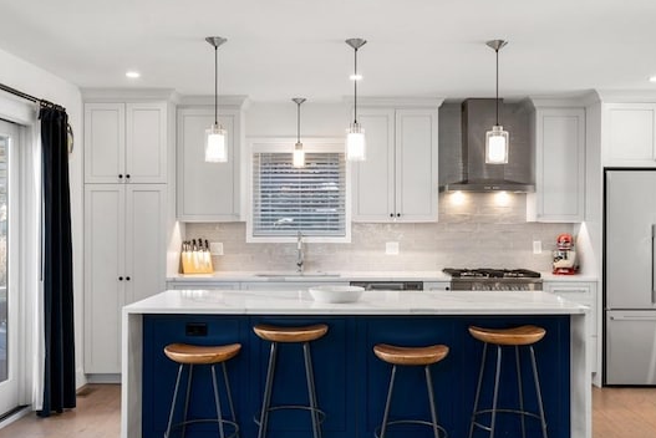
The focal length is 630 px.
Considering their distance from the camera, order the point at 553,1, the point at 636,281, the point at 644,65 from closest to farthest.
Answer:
the point at 553,1 → the point at 644,65 → the point at 636,281

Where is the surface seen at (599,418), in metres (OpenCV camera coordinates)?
(1.90, 1.40, 4.33)

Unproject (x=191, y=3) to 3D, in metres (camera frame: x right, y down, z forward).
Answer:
(-0.69, -1.09, 3.22)

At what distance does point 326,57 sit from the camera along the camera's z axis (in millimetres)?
4244

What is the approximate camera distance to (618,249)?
17.0 feet

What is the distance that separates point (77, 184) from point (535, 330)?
380 cm

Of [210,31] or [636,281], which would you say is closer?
[210,31]

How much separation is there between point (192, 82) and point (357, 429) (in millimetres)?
2996

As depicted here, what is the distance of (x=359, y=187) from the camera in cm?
563

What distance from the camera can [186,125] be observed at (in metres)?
5.62

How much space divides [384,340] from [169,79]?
2.72 m

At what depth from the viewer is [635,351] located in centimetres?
517

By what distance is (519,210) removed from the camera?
5.91 metres

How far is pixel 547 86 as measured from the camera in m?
5.04

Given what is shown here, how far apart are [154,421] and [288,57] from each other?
2.43 metres

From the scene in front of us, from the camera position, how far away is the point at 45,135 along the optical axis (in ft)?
14.9

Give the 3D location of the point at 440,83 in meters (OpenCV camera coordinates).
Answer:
(0.90, -1.08, 5.01)

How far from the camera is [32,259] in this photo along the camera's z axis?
4602 mm

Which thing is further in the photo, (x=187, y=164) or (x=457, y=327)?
(x=187, y=164)

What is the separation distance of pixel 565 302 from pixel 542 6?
1.64 m

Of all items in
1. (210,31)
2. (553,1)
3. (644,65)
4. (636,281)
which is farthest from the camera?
(636,281)

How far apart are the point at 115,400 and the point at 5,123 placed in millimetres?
2179

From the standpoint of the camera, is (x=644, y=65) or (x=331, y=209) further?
(x=331, y=209)
